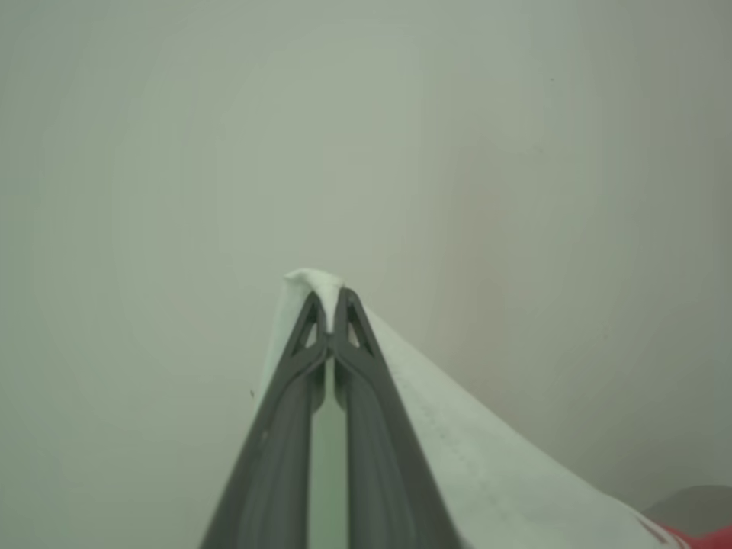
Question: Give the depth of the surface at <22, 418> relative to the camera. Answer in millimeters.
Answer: From the lens, the surface at <22, 418> is about 307 millimetres away.

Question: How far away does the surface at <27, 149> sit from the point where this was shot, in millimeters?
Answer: The distance between the camera and the surface at <27, 149> comes out to 313 millimetres.

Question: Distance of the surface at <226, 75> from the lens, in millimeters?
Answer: The surface at <226, 75> sits 440 millimetres from the camera.

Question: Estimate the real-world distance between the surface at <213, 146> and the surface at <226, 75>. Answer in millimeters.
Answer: The direct distance between the surface at <213, 146> and the surface at <226, 75> works out to 95 millimetres.

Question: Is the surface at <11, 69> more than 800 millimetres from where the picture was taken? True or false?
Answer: False

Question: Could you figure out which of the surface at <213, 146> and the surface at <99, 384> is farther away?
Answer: Between the surface at <213, 146> and the surface at <99, 384>, the greater distance from the camera belongs to the surface at <213, 146>.

